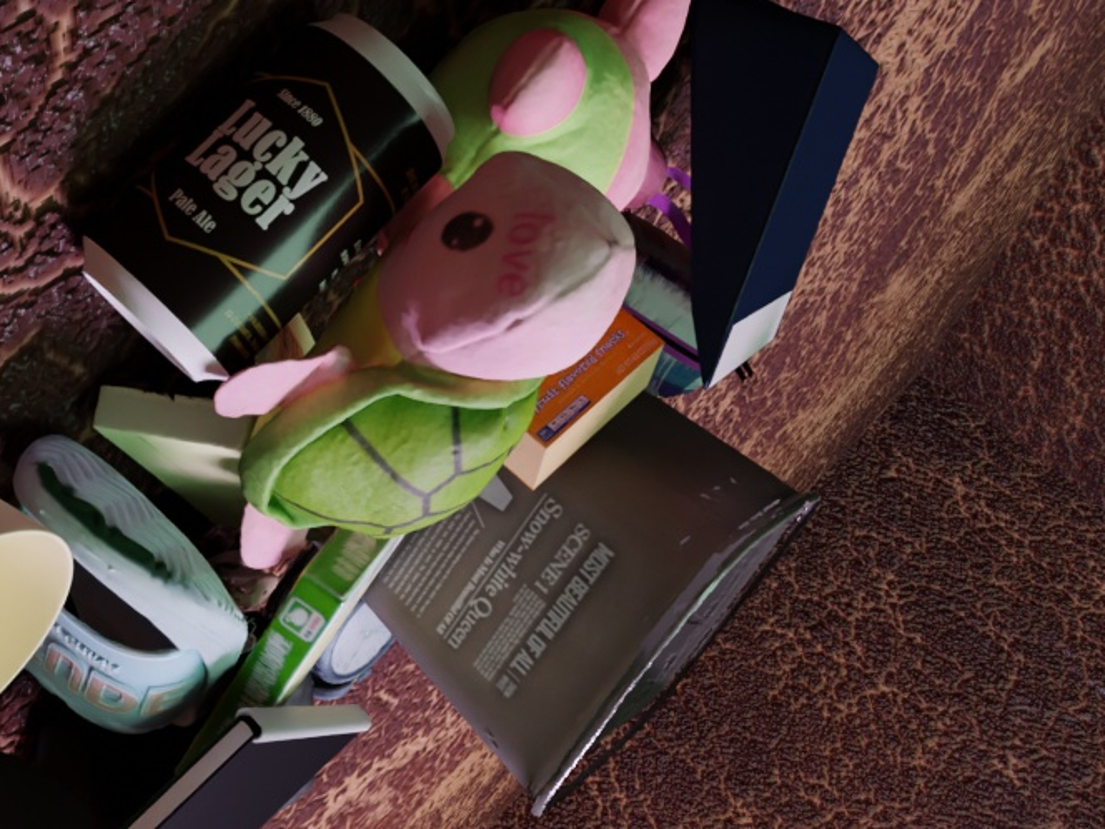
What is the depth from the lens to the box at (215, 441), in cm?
69.1
